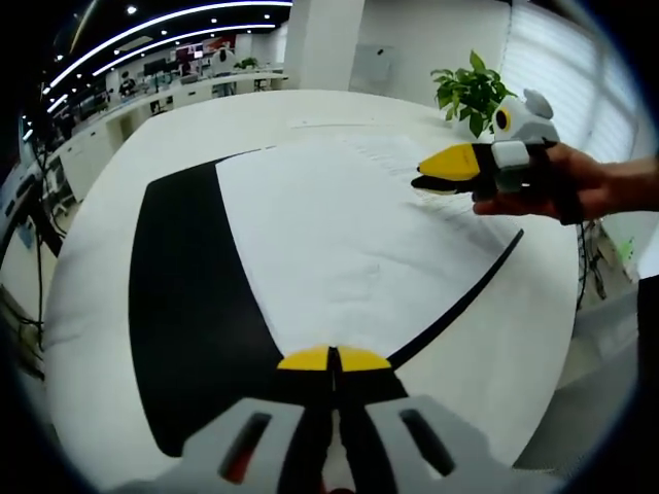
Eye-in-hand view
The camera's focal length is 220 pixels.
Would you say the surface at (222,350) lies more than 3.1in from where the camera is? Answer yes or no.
yes
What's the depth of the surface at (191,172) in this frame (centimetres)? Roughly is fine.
24cm
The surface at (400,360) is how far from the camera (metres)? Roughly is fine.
0.12m
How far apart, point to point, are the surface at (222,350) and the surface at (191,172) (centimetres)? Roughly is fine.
25cm
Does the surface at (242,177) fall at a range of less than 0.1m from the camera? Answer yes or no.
no
